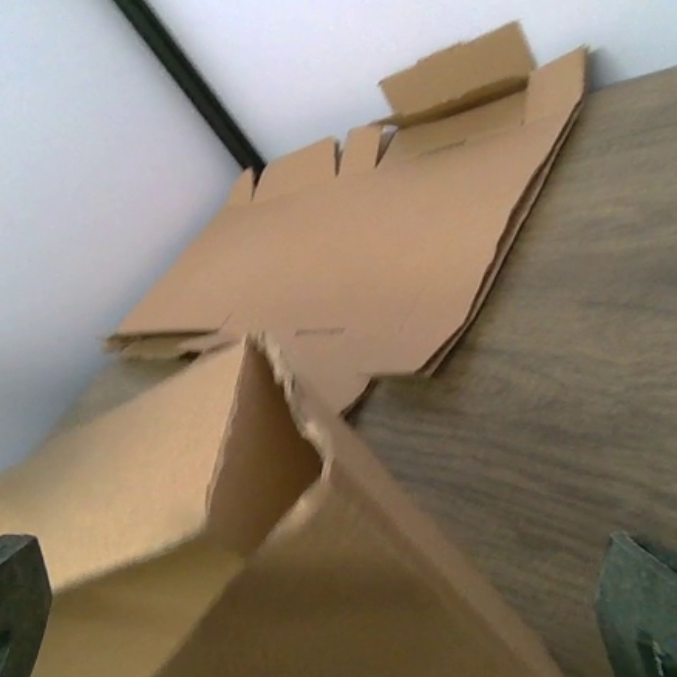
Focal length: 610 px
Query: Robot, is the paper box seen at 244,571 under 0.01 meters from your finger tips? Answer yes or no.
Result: No.
